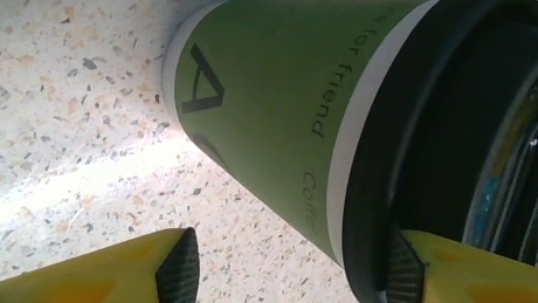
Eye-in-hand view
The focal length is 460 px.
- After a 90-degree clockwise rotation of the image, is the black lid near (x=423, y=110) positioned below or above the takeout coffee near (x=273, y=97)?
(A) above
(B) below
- B
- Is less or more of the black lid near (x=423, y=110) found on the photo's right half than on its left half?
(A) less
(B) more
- B
